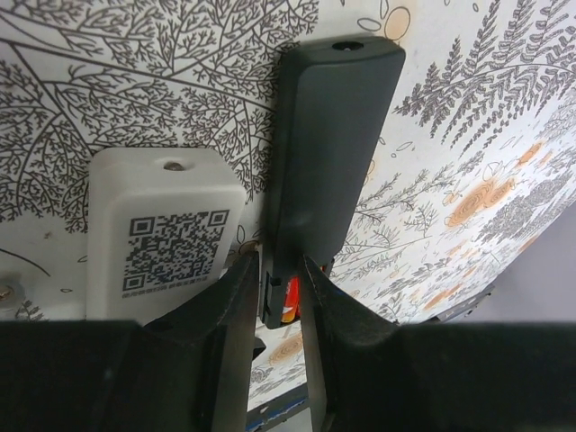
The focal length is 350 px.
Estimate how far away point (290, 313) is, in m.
0.18
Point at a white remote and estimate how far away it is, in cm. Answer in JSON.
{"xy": [166, 206], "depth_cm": 8.1}
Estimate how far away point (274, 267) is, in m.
0.15
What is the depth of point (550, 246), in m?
0.58
